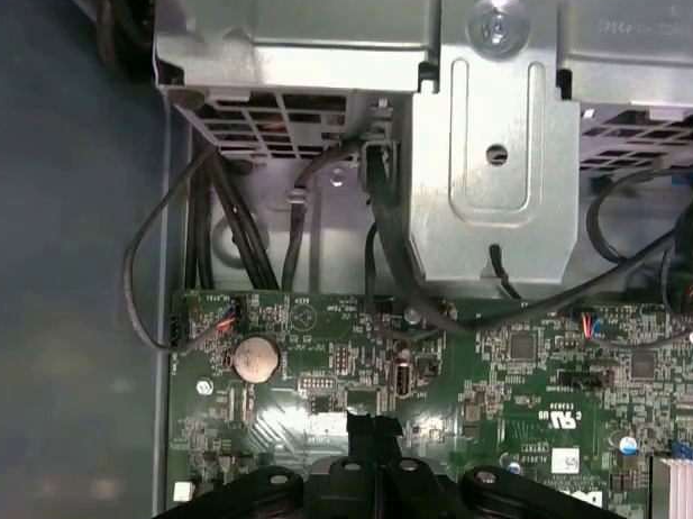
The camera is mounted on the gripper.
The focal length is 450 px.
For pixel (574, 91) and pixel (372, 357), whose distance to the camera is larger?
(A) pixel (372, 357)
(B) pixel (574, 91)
(A)
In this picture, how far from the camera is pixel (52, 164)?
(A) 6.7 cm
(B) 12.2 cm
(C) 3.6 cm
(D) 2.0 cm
(B)
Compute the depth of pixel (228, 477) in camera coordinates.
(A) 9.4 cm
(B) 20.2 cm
(B)
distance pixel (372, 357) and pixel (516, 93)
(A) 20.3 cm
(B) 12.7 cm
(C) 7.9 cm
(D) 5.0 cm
(B)
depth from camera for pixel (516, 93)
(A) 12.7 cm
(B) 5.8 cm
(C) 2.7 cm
(A)
